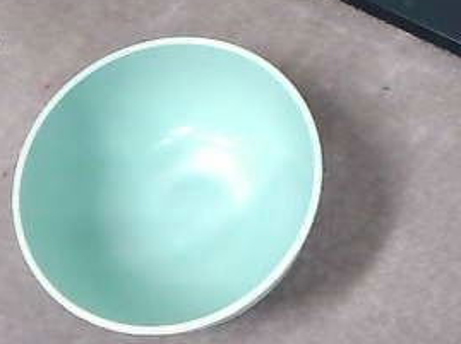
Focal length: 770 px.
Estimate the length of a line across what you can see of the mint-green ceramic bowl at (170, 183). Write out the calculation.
Actual size ≈ 11.7 cm
Opposite edges: (167, 38), (167, 334)
Apparent size = 334 − 38 = 296 px
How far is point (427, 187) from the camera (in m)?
0.316
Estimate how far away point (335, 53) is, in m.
0.349
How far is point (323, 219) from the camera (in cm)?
32.5
